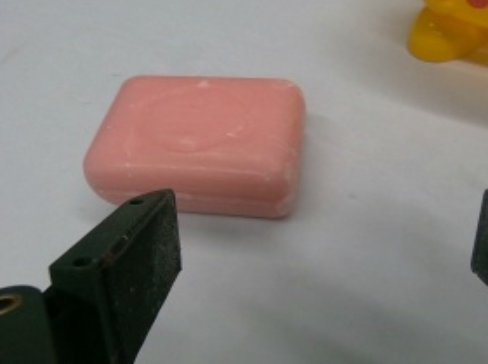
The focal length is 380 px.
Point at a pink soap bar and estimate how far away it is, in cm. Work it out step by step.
Location: (198, 136)
Endpoints: (96, 135), (299, 150)
Apparent span = √((299 - 96)² + (150 - 135)²) = 204 px
Physical span ≈ 7.5 cm
Depth = focal length · physical span / apparent span = 380 · 7.5 / 204 = 14.0 cm
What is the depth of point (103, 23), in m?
0.223
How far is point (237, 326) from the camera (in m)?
0.127
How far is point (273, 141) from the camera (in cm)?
13.2
